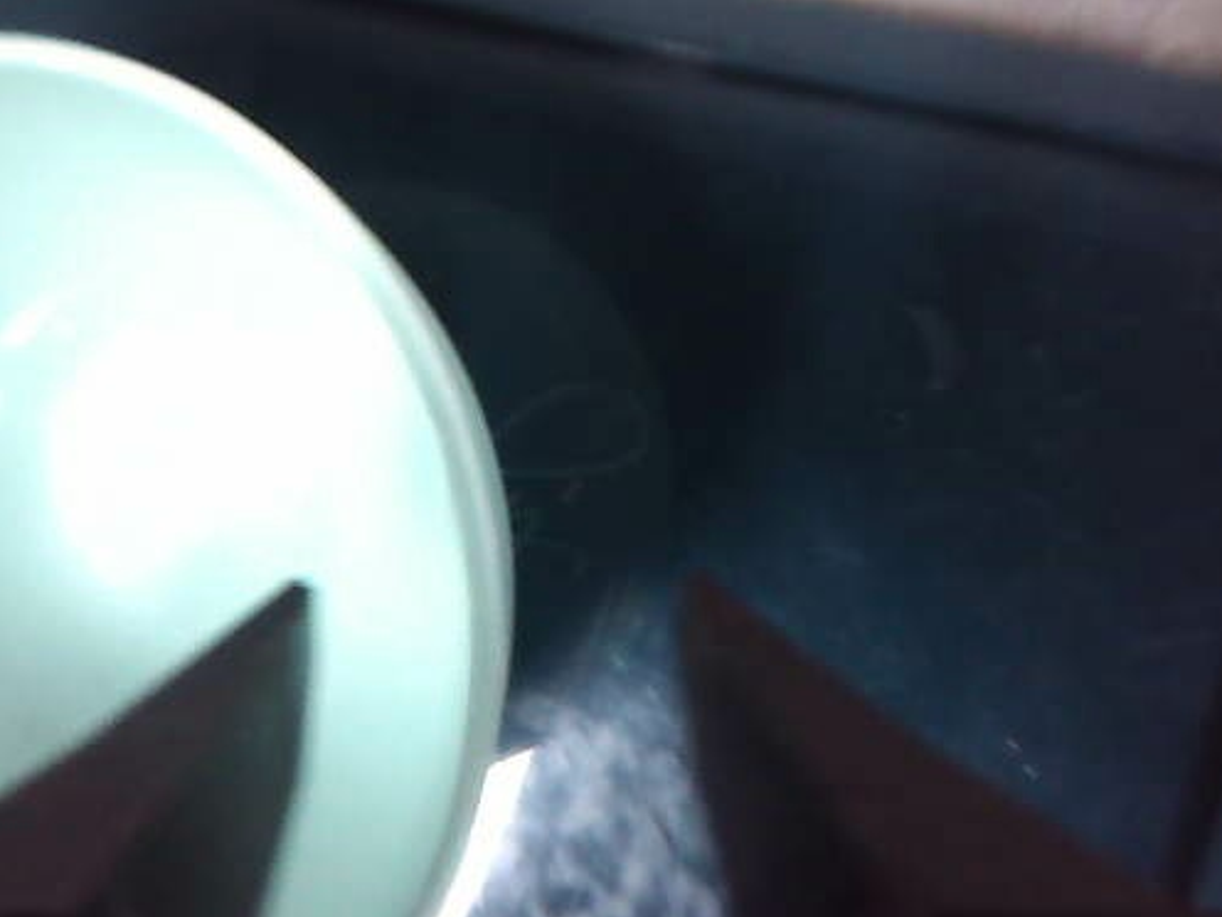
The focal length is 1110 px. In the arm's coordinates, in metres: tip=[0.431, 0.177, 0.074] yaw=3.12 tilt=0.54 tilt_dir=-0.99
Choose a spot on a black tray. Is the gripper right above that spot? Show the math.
Black tray: at (851, 311)
Spot straight below the gripper: (499, 613)
Offset right in the image ≈ 0.037 m
Offset up in the image ≈ 0.036 m
Image right, in the arm's axes = (cos(yaw), sin(yaw)) = (cos(3.12), sin(3.12)) = (-1.000, 0.022)
Image up, in the arm's axes = (-sin(yaw), cos(yaw)) = (-0.022, -1.000)
Move = offset right × image right + offset up × image up = 0.037 × (-1.000, 0.022) + 0.036 × (-0.022, -1.000) = (-0.038, -0.035) m
Goal = tip + move = (0.431, 0.177) + (-0.038, -0.035) = (0.393, 0.142) m
Distance to move = √((-0.038)² + (-0.035)²) = 0.052 m
Lined up (within 0.02 m)? 0.052 ≥ 0.02, so no
